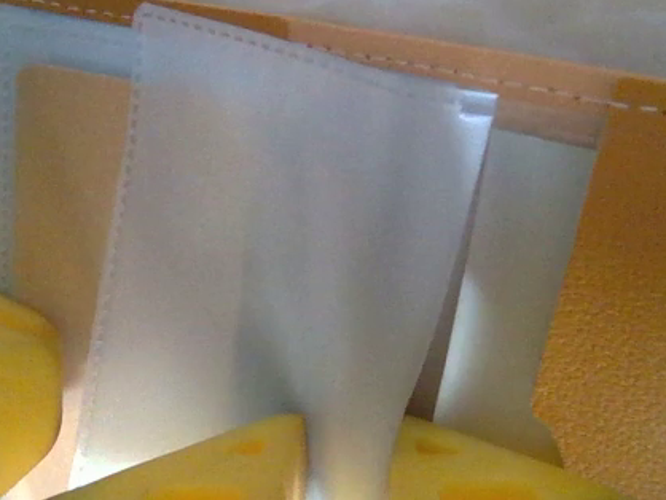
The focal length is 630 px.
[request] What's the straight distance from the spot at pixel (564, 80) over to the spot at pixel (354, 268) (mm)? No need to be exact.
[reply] 34 millimetres
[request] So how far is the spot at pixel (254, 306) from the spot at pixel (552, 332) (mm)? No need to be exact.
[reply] 38 millimetres
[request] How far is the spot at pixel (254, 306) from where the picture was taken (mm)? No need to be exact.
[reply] 86 millimetres
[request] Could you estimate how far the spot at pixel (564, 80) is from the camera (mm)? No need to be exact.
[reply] 70 millimetres
